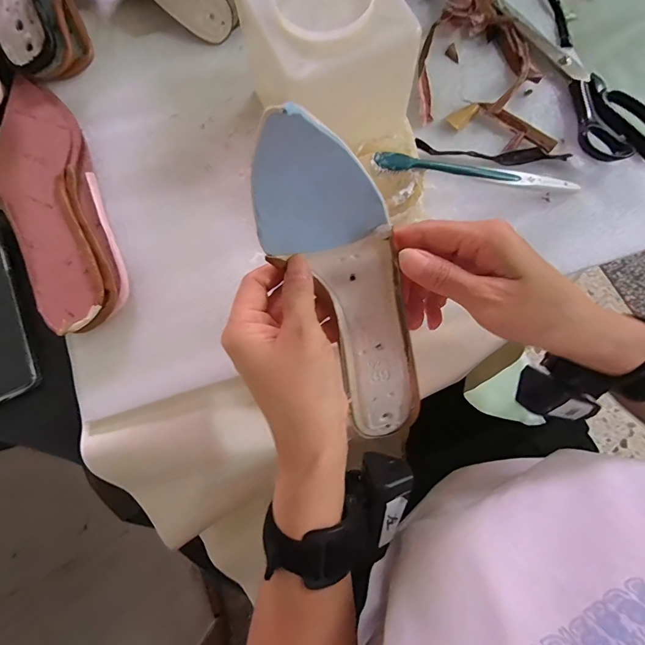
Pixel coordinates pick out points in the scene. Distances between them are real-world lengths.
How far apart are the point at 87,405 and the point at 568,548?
1.069ft

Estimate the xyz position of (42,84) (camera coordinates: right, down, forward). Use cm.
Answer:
(-27.5, -23.3, 37.4)

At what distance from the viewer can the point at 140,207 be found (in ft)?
1.100

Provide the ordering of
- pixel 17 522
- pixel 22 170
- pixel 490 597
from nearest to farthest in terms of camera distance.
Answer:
pixel 490 597, pixel 22 170, pixel 17 522

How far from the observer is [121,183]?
0.341 m

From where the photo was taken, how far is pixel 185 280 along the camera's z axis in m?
0.318

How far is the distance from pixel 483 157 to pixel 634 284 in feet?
3.227

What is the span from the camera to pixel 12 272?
33.3cm

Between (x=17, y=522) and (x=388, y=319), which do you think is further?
(x=17, y=522)

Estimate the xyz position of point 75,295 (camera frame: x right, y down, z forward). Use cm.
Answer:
(-20.0, -2.1, 30.9)

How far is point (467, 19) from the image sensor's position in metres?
0.370

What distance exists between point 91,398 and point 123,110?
0.885 ft

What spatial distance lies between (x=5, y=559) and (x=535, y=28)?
0.832 metres

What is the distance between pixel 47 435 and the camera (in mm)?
309

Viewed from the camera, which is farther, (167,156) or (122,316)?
(167,156)

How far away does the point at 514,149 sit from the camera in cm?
34.0

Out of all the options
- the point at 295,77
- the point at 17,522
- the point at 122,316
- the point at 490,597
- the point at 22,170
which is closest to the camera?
the point at 490,597

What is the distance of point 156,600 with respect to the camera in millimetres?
660

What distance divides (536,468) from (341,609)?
0.154 meters

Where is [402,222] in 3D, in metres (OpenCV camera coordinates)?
(0.061, -0.077, 0.292)

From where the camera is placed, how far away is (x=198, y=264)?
0.321 meters

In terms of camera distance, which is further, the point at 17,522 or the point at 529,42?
the point at 17,522

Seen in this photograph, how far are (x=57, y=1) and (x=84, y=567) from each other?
70.8cm
